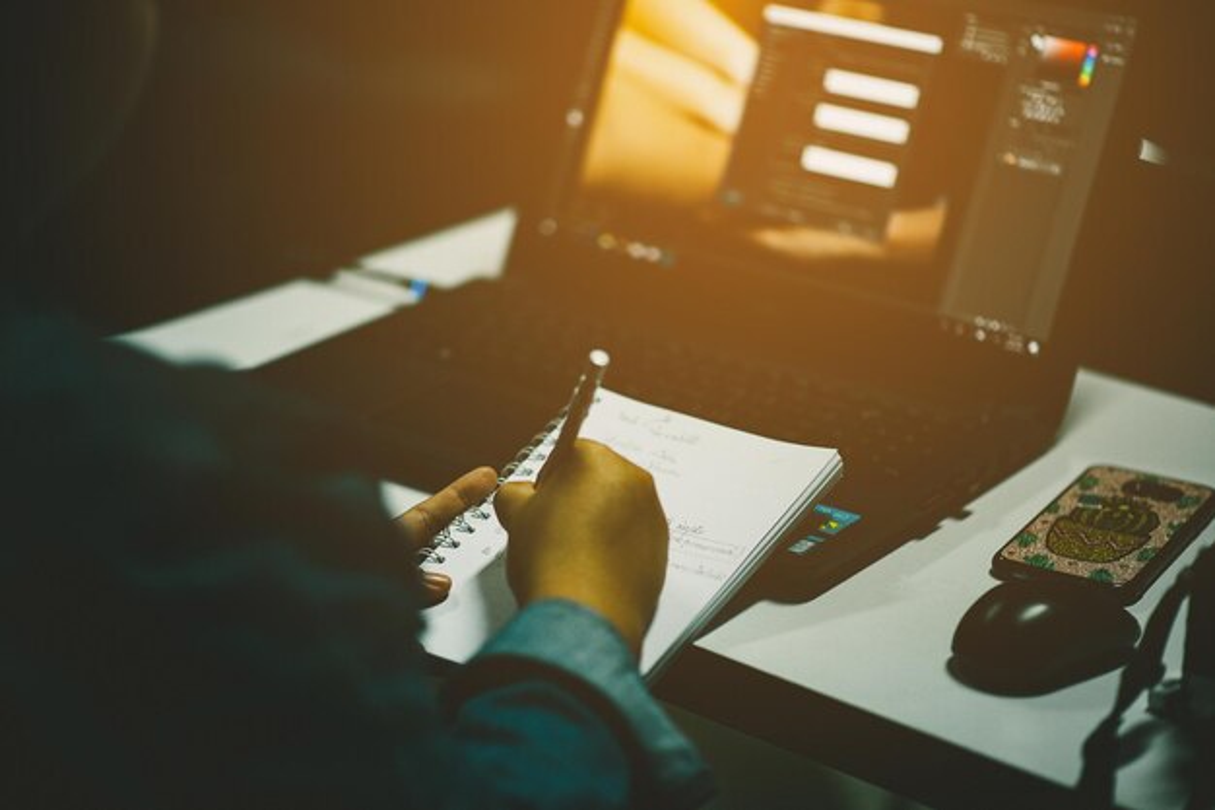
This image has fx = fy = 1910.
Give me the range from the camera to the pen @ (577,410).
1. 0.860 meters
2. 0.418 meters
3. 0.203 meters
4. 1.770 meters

1. 0.860 meters

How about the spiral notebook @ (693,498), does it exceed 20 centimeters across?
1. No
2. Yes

1. No

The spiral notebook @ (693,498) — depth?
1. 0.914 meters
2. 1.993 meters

1. 0.914 meters

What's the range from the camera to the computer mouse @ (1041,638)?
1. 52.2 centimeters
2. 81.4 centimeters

2. 81.4 centimeters

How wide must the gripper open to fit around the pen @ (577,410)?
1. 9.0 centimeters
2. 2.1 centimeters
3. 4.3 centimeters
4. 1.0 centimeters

4. 1.0 centimeters

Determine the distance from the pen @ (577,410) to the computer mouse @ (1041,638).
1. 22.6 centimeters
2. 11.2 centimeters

1. 22.6 centimeters

